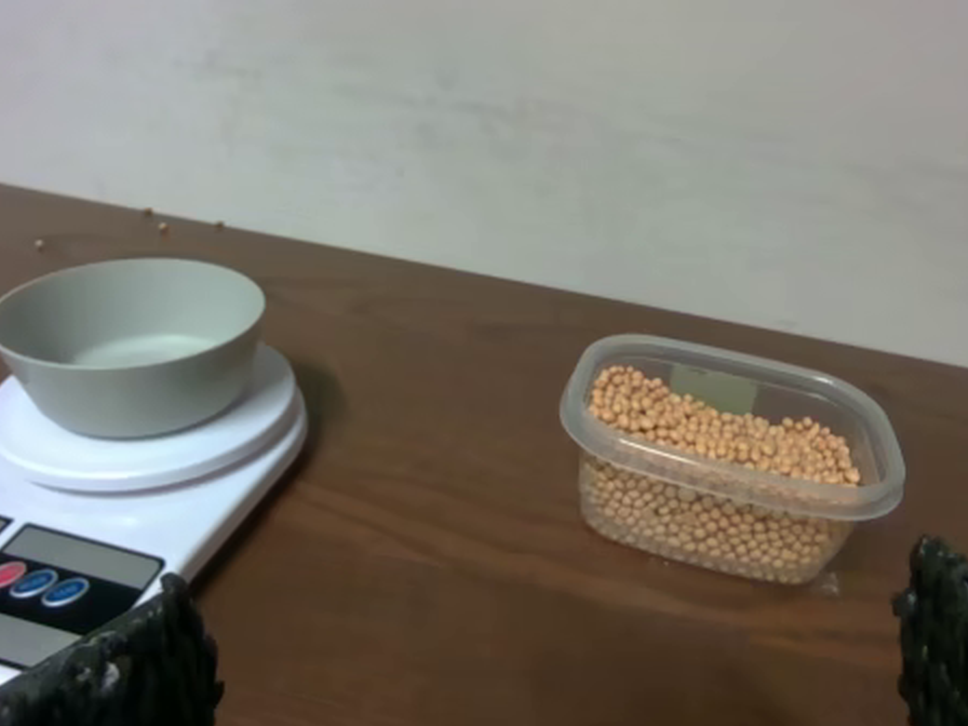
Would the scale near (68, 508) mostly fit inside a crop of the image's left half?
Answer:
yes
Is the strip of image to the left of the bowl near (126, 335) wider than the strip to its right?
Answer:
no
